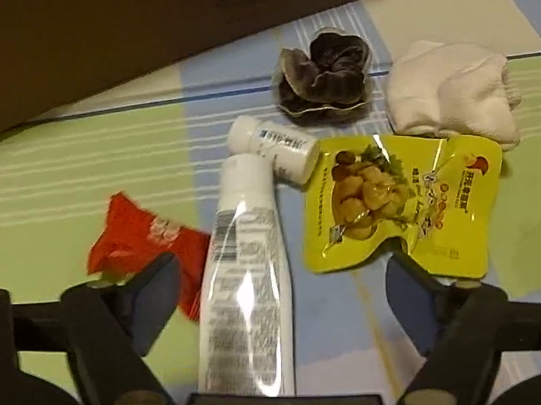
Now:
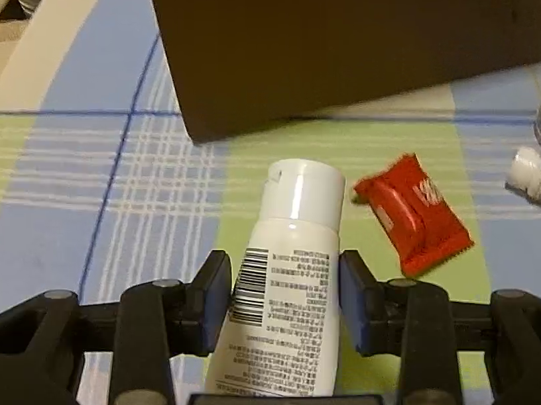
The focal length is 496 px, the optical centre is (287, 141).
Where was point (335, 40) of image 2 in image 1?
[30, 42]
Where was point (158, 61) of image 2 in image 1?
out of view
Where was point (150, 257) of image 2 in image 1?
out of view
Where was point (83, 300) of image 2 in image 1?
out of view
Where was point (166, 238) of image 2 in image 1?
out of view
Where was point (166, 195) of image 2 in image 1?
out of view
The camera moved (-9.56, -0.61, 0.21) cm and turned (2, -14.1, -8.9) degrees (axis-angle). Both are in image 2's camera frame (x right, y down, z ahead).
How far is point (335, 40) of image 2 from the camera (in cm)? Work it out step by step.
Match in image 1: (30, 42)
Lens distortion: too large to triangulate
Depth by eye ≈ 27.1 cm
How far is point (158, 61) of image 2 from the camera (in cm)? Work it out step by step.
Match in image 1: out of view, so can't triangulate
Depth by eye ≈ 35.4 cm
